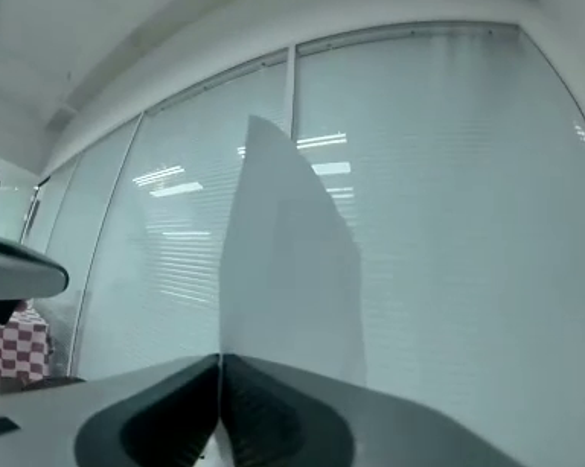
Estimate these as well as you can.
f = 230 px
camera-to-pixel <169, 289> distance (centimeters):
75.2
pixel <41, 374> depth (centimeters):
68.3
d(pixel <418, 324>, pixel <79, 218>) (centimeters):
196.6
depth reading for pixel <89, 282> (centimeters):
93.2
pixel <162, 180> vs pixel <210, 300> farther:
pixel <162, 180>
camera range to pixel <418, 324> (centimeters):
52.2
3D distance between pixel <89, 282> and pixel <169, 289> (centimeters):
68.8
